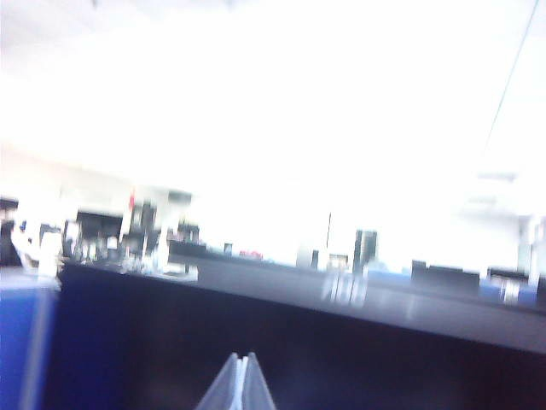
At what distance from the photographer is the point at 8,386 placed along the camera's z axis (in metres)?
0.65

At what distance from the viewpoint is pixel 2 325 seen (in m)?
0.64

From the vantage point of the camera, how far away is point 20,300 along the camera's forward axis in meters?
0.67

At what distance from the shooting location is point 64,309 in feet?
1.72

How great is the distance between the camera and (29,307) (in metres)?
0.68
